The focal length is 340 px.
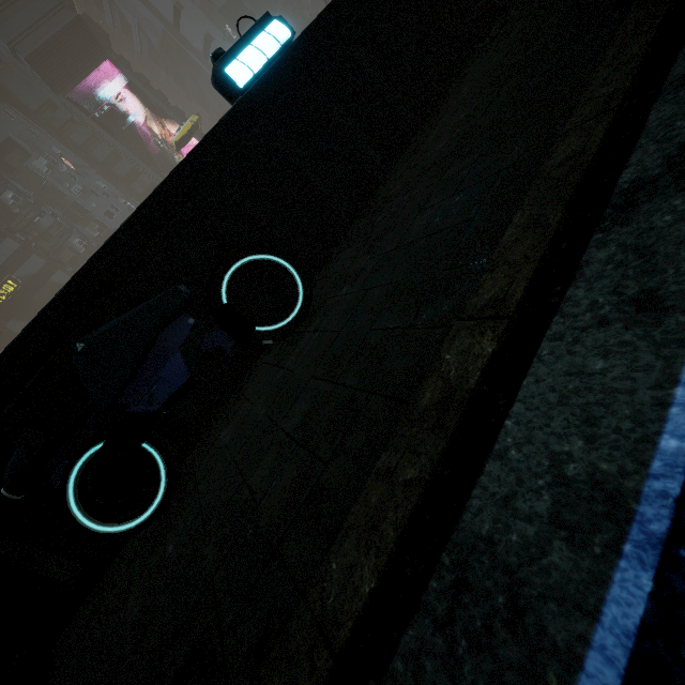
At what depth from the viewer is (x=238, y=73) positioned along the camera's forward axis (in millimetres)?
4090

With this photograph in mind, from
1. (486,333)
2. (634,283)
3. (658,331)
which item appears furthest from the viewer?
(486,333)

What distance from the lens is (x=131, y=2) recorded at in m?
62.8

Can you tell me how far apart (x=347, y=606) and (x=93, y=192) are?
62199mm

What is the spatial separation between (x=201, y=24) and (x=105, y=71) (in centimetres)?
1904

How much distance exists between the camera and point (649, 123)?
144 cm

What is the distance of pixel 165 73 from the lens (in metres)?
74.6

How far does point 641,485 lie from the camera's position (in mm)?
727

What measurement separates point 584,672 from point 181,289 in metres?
3.52

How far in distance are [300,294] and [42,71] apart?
206 feet

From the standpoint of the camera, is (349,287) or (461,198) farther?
(349,287)

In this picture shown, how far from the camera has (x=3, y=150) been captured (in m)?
44.6

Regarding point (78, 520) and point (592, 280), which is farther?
point (78, 520)

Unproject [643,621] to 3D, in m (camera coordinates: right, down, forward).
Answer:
(0.54, 0.50, 0.61)

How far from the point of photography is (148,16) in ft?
208

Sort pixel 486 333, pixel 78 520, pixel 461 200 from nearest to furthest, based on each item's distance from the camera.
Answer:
pixel 486 333, pixel 461 200, pixel 78 520

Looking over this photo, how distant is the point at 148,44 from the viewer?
7069 centimetres

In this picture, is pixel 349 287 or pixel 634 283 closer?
pixel 634 283

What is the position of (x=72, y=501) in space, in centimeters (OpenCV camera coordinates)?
(-227, 134, 288)

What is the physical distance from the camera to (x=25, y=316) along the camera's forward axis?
1668 inches

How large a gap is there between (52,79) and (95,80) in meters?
20.8

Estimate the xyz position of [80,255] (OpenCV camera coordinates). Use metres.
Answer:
(-36.10, -12.03, 47.25)

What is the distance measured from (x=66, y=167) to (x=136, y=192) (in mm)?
8195
